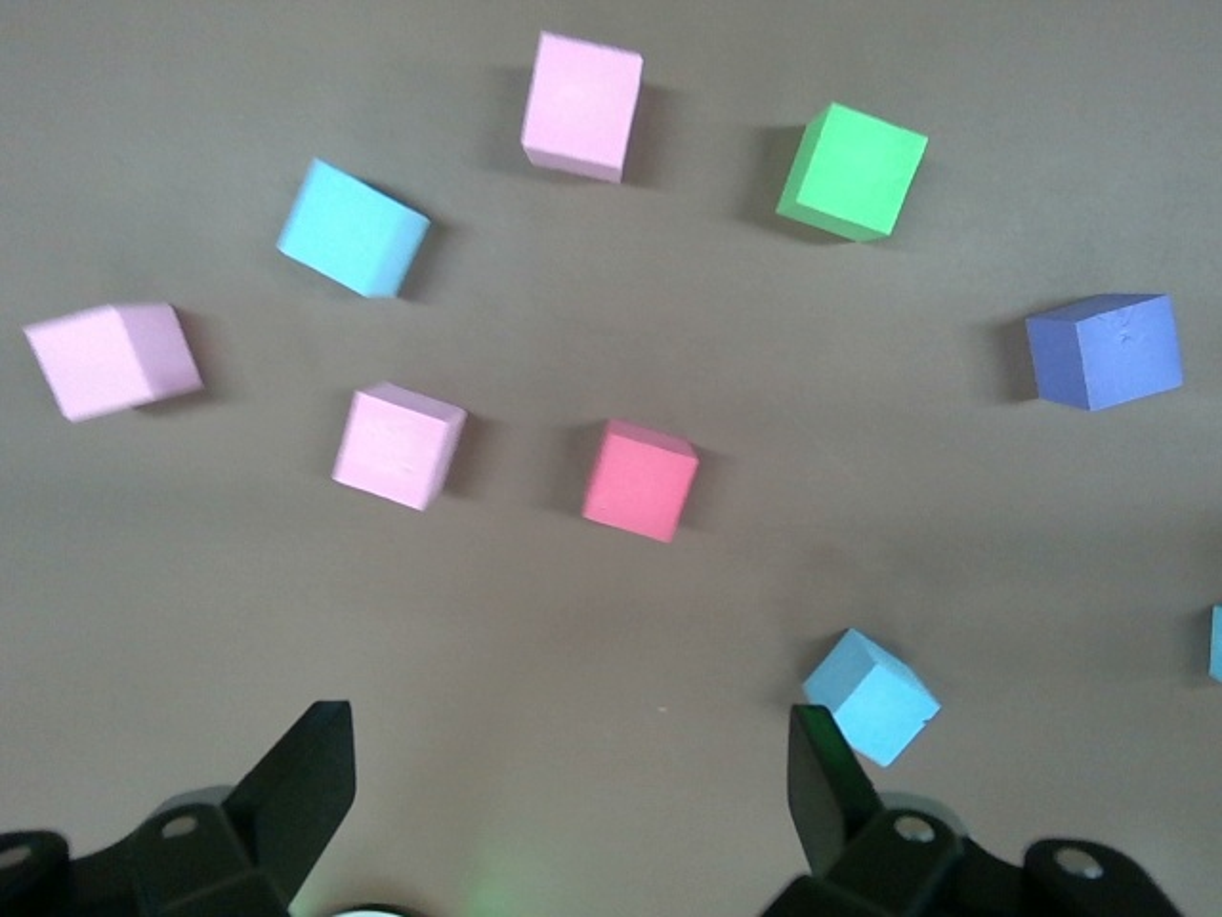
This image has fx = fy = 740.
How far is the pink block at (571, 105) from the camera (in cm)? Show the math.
Physical size: about 6.1 cm
Opposite edges: (530, 97), (633, 118)
Size in the image = sqrt((633 - 530)^2 + (118 - 97)^2) = 105 px
Distance from the camera = focal length * physical size / size in the image = 740 * 6.1 / 105 = 43.0 cm
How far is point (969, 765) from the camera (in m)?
0.60
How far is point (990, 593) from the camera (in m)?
0.57
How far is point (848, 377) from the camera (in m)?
0.53
